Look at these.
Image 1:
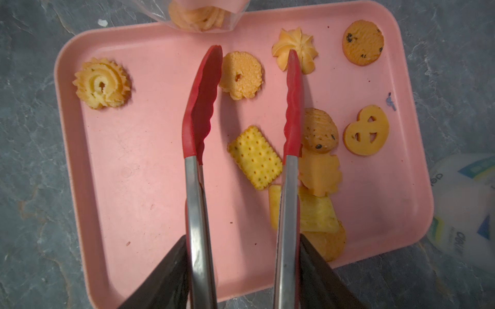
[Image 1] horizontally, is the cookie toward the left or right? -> right
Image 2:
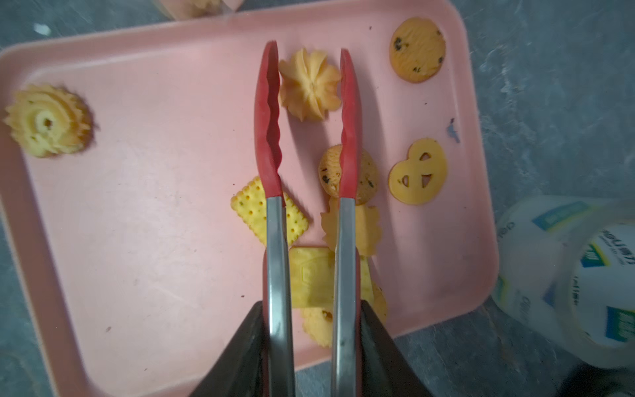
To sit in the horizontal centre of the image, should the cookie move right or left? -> left
